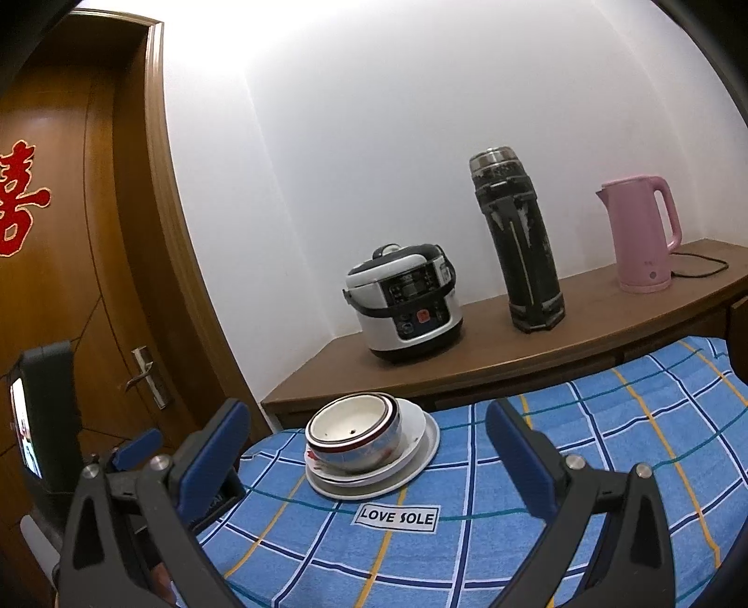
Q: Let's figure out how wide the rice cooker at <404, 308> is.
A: 20.9 cm
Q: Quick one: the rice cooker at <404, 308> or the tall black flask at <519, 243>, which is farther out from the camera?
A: the rice cooker
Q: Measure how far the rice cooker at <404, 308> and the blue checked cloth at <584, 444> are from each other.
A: 36.4 cm
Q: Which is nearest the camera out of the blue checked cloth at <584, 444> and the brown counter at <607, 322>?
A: the blue checked cloth
